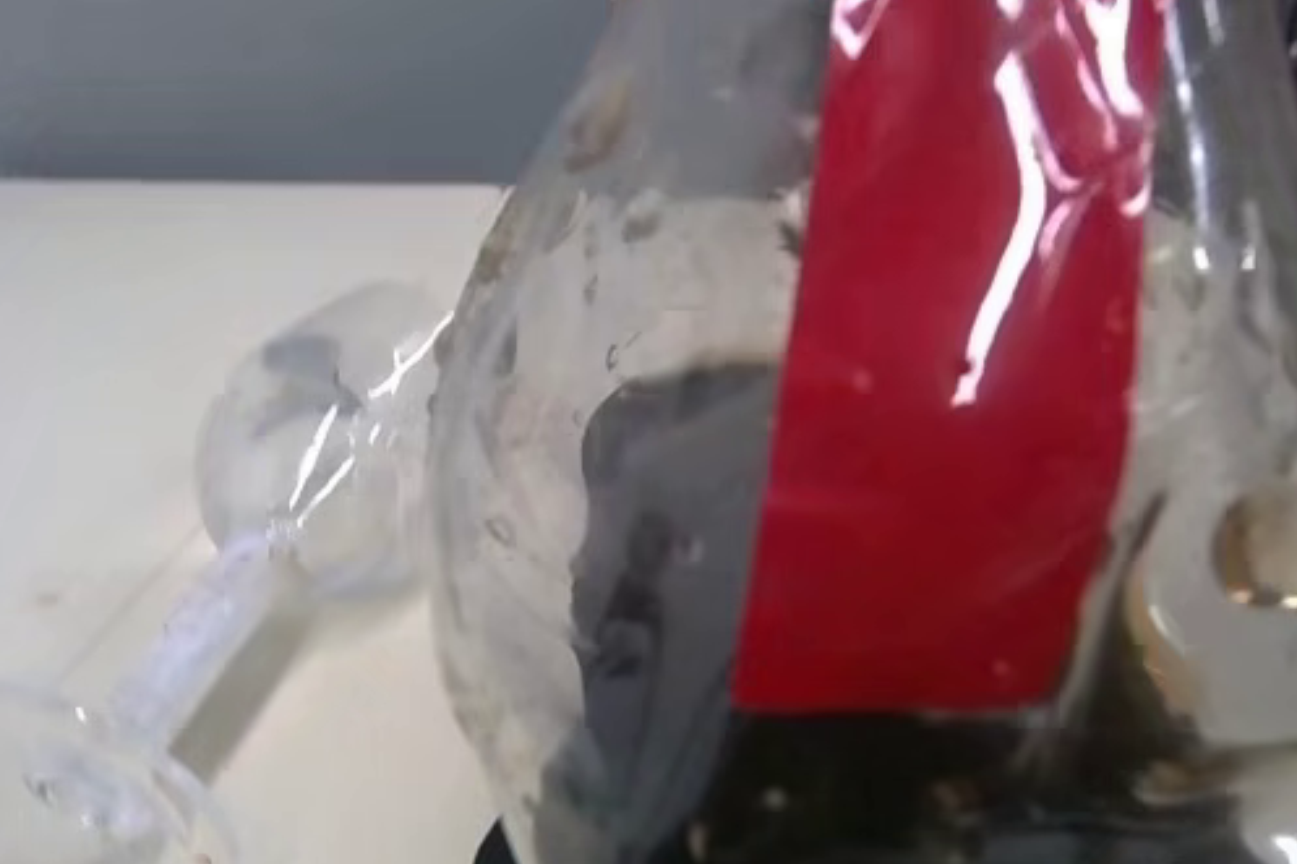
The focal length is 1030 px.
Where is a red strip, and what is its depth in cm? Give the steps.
Position in the image: (948, 442)
Opposite edges: (802, 276), (1133, 326)
Size in pixels = sqrt((1133 - 802)^2 + (326 - 276)^2) = 335 px
Real size: about 2.0 cm
Depth = focal length * real size / size in pixels = 1030 * 2.0 / 335 = 6.1 cm
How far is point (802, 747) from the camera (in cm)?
6.4
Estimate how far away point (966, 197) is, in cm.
6.0
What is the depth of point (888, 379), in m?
0.062
